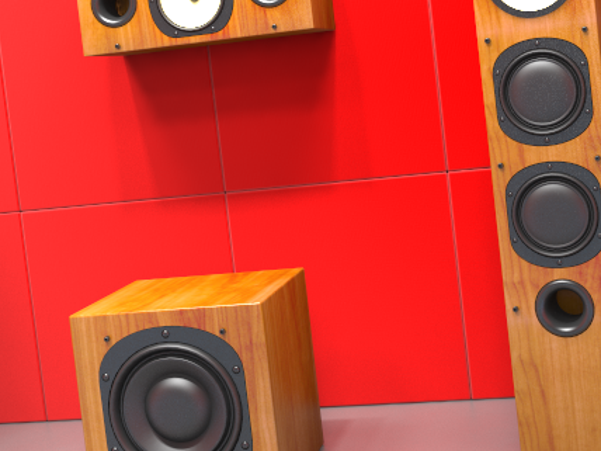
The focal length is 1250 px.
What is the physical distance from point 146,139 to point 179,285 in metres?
0.49

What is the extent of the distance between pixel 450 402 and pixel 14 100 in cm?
120

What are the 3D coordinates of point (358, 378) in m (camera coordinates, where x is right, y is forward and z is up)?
(0.13, 2.78, -0.34)

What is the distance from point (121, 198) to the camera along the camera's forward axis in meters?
2.85

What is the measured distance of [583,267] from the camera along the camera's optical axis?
2.11 metres

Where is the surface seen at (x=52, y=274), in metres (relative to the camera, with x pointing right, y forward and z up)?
(-0.58, 2.91, -0.11)

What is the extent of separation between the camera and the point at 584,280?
6.94 feet

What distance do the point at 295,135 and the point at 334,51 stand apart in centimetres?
20

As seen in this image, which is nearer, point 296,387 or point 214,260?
point 296,387

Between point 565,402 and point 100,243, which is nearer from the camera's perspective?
point 565,402

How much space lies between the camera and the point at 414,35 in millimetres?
2649

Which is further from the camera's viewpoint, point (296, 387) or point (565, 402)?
point (296, 387)

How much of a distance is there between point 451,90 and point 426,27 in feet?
0.48

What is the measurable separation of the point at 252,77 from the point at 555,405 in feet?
3.32

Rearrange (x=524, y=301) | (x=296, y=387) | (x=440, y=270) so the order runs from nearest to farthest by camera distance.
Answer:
(x=524, y=301) < (x=296, y=387) < (x=440, y=270)

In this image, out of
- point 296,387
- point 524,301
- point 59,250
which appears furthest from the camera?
point 59,250

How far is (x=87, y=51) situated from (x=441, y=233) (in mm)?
848

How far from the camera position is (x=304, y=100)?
107 inches

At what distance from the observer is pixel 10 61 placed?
2857 millimetres

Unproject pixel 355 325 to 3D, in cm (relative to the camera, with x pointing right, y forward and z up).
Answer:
(12, 277, -22)

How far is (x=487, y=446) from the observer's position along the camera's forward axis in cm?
241

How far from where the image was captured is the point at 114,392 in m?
2.24

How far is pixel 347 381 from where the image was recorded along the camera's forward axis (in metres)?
2.79
